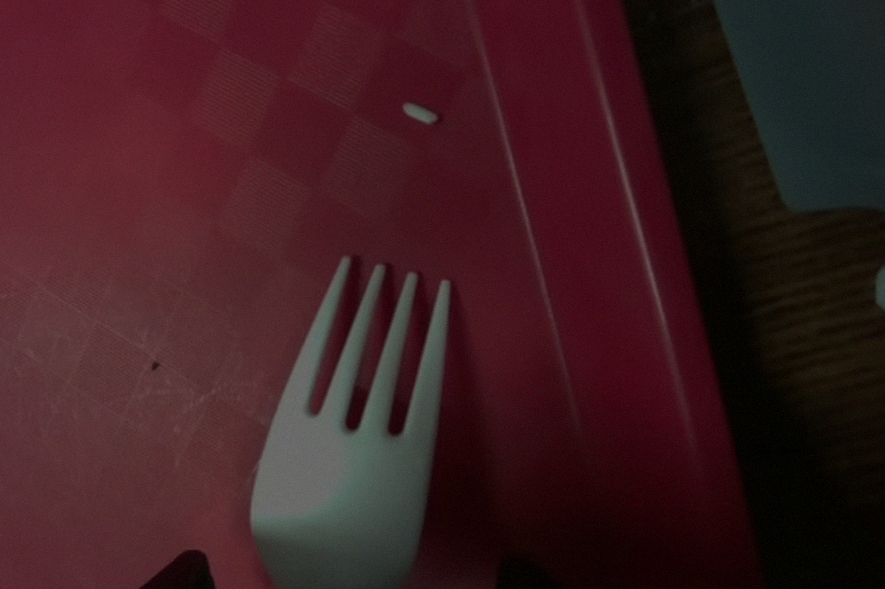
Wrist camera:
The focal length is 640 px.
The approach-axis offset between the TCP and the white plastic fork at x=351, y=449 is 0.5 centimetres.
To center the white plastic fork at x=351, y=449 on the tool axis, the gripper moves 0.0 centimetres to the left and 2.0 centimetres up.
